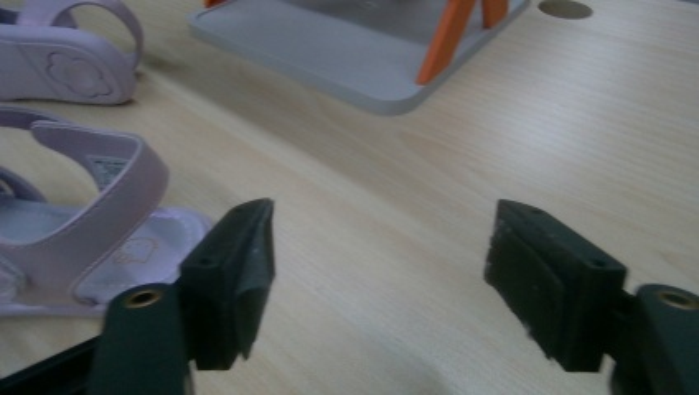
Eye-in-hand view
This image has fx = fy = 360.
[request] does pixel [394, 162] sit further than 15 centimeters away from the lens
[reply] yep
[request] Identify the one closer to the camera: pixel [96, 318] or pixel [160, 152].
[reply] pixel [96, 318]
[request] What depth does the camera see pixel [132, 186] at in cm? No need to be exact.
[reply] 13 centimeters
[request] Could you work out the distance between pixel [160, 152] and pixel [394, 162] in cm? No need to be exact.
[reply] 14 centimeters
